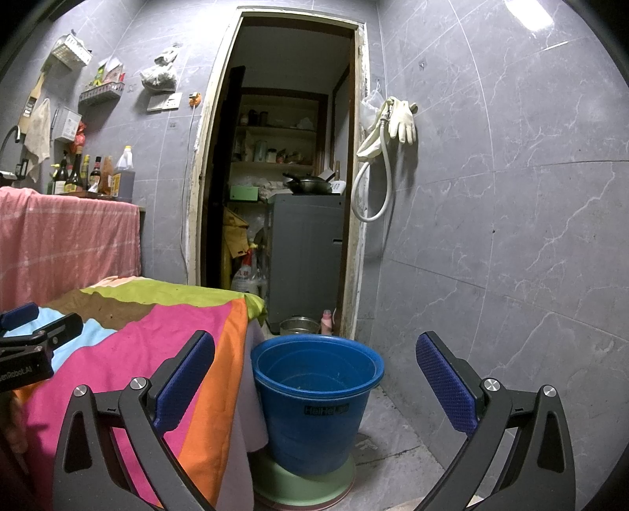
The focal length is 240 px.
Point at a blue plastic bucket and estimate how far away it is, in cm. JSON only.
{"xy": [315, 382], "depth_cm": 56.9}
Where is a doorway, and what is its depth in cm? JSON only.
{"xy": [269, 103], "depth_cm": 202.5}
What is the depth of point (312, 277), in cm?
140.8
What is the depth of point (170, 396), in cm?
6.6
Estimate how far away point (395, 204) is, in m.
0.947
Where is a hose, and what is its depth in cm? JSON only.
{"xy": [383, 142], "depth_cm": 84.1}
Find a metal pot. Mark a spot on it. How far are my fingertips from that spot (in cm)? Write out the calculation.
Where the fingertips would meet: pixel (314, 328), depth ≈ 12.9 cm
Metal pot: pixel (313, 185), depth ≈ 153.5 cm
Forward = object depth − fingertip depth = 153.5 − 12.9 = 140.6 cm
Right of the fingertips ≈ 0.7 cm
Down from the fingertips ≈ -54.2 cm
Straight-line distance = √(forward² + right² + down²) = √(140.6² + 0.7² + (-54.2)²) = 150.7 cm
